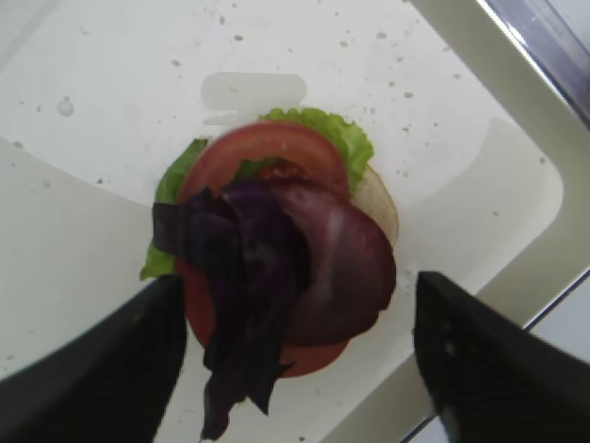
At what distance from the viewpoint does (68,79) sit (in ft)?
0.549

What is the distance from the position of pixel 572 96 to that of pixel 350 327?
11.4cm

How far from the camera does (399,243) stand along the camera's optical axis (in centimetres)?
19.3

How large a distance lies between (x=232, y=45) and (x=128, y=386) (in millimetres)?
132

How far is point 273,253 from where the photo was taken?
0.440ft

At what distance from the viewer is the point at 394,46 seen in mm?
172

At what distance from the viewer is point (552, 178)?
0.190 m

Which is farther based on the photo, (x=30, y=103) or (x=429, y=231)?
(x=429, y=231)

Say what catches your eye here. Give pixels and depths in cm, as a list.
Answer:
- tomato slice (262,154): 15.3 cm
- purple cabbage (279,268): 13.5 cm

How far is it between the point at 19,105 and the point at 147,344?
0.129 m

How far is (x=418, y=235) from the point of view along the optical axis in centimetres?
19.3

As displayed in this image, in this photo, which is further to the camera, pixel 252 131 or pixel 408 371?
pixel 252 131

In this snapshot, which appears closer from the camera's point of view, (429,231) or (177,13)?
(177,13)

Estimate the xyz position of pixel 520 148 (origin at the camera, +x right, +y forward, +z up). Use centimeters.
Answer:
(9.1, 18.6, 3.0)

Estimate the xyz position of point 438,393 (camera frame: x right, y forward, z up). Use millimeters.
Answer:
(26, 85, -31)

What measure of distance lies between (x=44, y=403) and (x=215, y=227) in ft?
0.237

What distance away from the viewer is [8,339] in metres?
0.193

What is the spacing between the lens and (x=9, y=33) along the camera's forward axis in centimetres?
16.2
